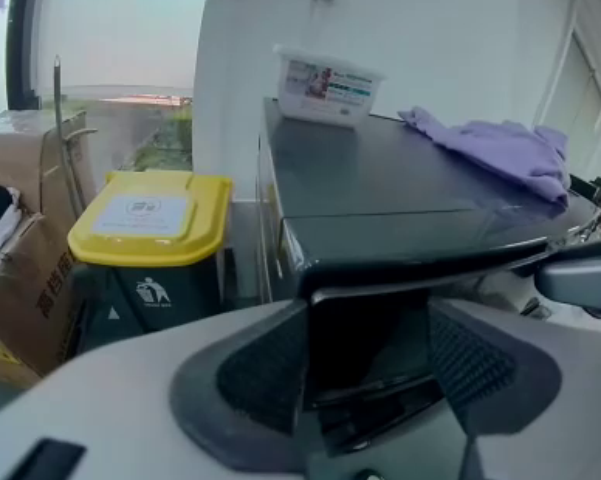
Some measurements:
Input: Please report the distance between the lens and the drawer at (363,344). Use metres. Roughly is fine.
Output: 0.11 metres
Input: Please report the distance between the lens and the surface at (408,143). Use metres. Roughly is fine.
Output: 0.29 metres
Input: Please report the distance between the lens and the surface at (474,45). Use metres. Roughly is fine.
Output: 0.67 metres
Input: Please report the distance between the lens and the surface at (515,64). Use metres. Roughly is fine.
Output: 0.75 metres
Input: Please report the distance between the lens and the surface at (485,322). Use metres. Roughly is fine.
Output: 0.06 metres
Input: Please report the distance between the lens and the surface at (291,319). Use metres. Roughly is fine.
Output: 0.09 metres
